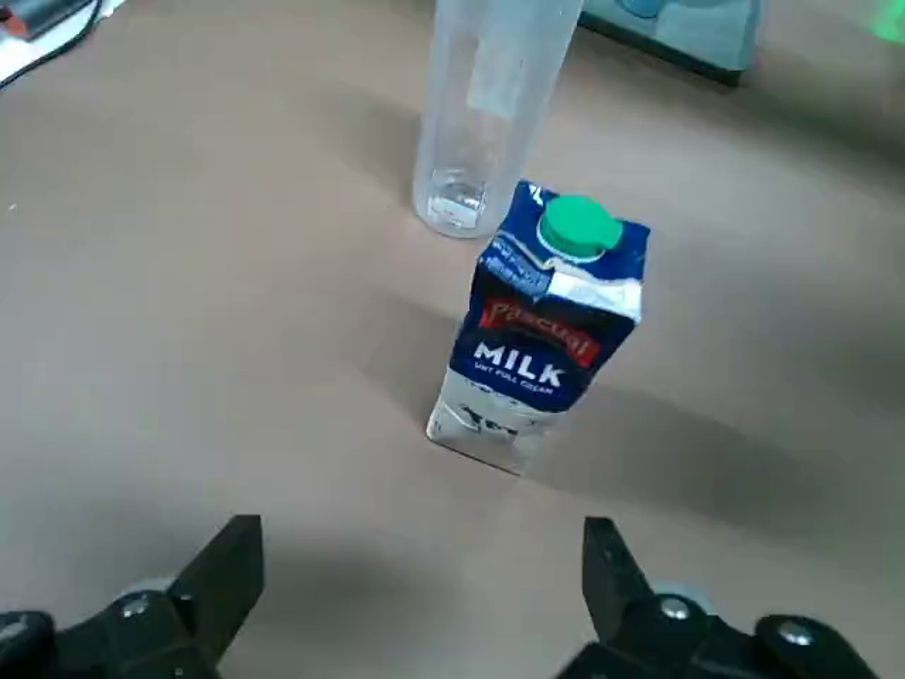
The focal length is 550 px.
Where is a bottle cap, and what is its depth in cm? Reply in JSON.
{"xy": [580, 229], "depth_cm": 23.9}
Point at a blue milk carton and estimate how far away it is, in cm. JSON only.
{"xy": [555, 304], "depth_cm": 22.3}
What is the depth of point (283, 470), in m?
0.360
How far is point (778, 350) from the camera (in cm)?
47.8
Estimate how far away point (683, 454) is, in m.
0.414
